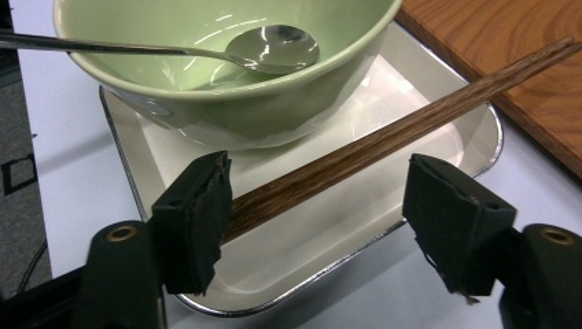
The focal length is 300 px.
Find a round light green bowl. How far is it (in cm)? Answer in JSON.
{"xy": [236, 108], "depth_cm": 8.1}
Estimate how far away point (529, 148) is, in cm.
14.0
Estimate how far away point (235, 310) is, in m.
0.096
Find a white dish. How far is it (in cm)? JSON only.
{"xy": [286, 254], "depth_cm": 12.0}
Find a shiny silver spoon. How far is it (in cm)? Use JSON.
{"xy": [275, 50], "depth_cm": 13.6}
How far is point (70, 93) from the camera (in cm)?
17.0
